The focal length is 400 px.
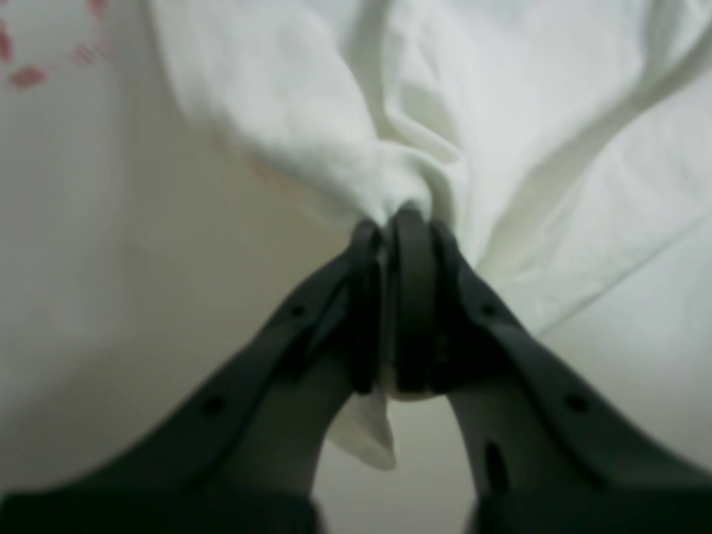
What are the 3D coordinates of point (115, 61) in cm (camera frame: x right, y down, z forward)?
(-15.4, -13.3, 27.8)

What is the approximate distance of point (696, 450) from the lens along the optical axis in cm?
18.0

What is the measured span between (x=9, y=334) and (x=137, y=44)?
0.669 ft

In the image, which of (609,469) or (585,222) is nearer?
(609,469)

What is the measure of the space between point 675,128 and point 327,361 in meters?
0.18

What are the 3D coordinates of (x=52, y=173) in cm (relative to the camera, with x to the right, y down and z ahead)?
(-19.6, -6.0, 28.3)

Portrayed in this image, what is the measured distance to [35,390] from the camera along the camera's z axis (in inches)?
10.80

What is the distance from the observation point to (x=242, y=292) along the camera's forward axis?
9.67 inches

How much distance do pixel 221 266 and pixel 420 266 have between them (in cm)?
18.2

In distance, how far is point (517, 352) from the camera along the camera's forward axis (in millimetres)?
70

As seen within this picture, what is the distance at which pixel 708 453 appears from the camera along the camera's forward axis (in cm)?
17.9

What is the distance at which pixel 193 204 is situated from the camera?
25.8cm

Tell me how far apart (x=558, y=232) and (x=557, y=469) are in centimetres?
13.2

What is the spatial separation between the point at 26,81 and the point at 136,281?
0.531 ft

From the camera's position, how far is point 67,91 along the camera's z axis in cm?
28.5

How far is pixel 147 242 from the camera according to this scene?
0.863ft

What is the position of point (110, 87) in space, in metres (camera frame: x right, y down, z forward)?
(-0.157, -0.116, 0.278)

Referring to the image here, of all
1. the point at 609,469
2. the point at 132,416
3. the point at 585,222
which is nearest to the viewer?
the point at 609,469

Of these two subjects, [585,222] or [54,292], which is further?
[54,292]

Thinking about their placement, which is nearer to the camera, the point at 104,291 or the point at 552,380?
the point at 552,380

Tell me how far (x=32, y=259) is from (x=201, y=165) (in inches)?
5.11

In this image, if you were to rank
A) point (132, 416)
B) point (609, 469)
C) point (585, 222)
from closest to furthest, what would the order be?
1. point (609, 469)
2. point (585, 222)
3. point (132, 416)

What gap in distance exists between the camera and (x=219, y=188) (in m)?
0.26
